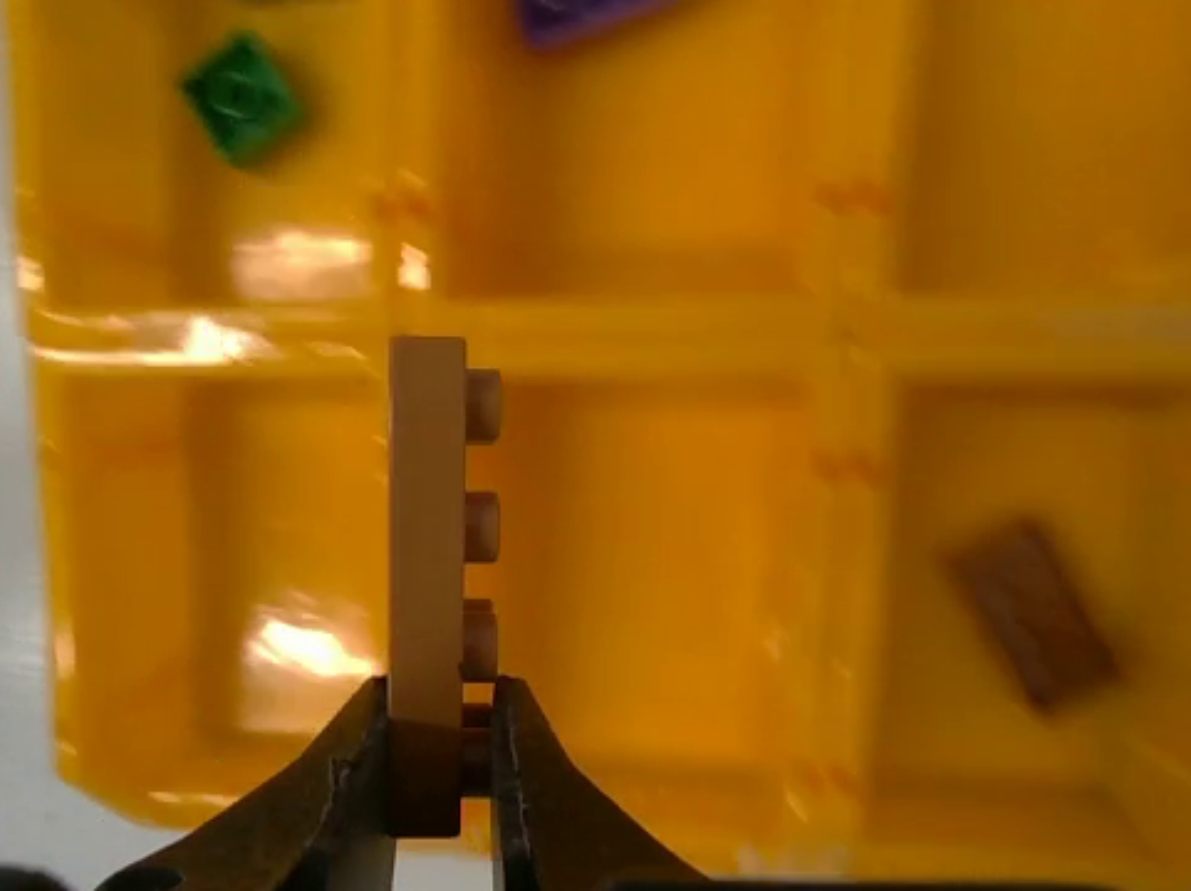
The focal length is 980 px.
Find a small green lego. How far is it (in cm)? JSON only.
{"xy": [238, 90], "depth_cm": 32.4}
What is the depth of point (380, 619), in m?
0.368
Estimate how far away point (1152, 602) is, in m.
0.307
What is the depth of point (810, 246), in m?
0.253
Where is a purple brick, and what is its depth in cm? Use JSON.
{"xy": [555, 25], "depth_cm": 30.4}
